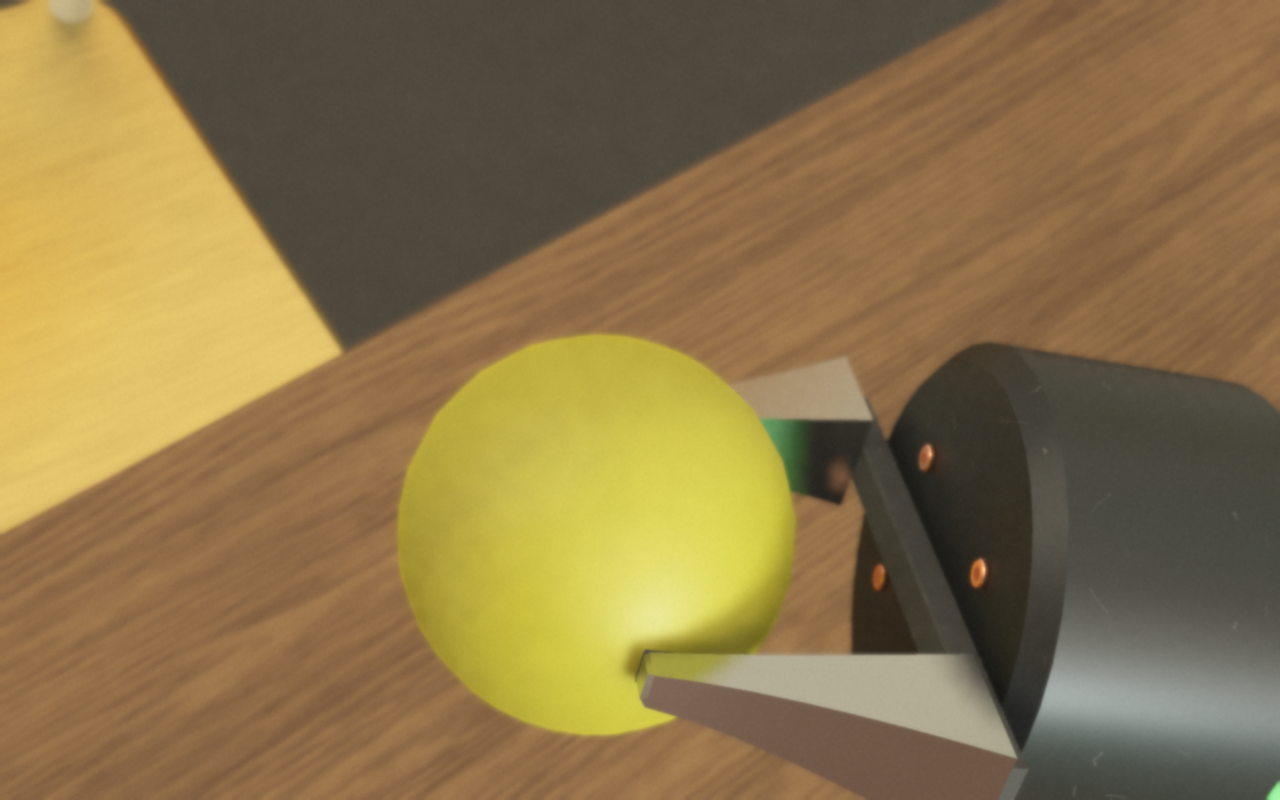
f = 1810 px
Operator: Which is closer: the spot at (x=123, y=216), the spot at (x=439, y=541)? Use a full sentence.
Robot: Weighing the spot at (x=123, y=216) against the spot at (x=439, y=541) for camera distance, the nearer is the spot at (x=439, y=541).
Operator: Is distance camera to the ball near (x=592, y=528) smaller than 480 mm? True or false?
Robot: True
Operator: I'd like to know the distance between the spot at (x=439, y=541) and the ball near (x=592, y=528). Measure in millimetres. Use a full sentence.
Robot: The distance of the spot at (x=439, y=541) from the ball near (x=592, y=528) is about 26 mm.
Operator: Camera-to-spot at (x=485, y=689) range? Measure in millimetres. Use a full sentence.
Robot: Looking through the camera, the spot at (x=485, y=689) is about 289 mm away.
Operator: How far off is the spot at (x=648, y=391) from whoever took this picture? Measure in millimetres. Use a full sentence.
Robot: The spot at (x=648, y=391) has a depth from the camera of 283 mm.
Operator: Distance between the spot at (x=123, y=216) and the spot at (x=648, y=391) please
Measure in millimetres. Use a full sentence.
Robot: The spot at (x=123, y=216) and the spot at (x=648, y=391) are 955 mm apart.
Operator: What depth would a depth sensor at the camera report for the spot at (x=0, y=690)? Measure in millimetres. Use a full sentence.
Robot: The spot at (x=0, y=690) has a depth from the camera of 524 mm.
Operator: What's the z-distance of the spot at (x=392, y=117) from the camera? Measure in millimetres. Use a full sentence.
Robot: The spot at (x=392, y=117) appears at a camera distance of 1848 mm.
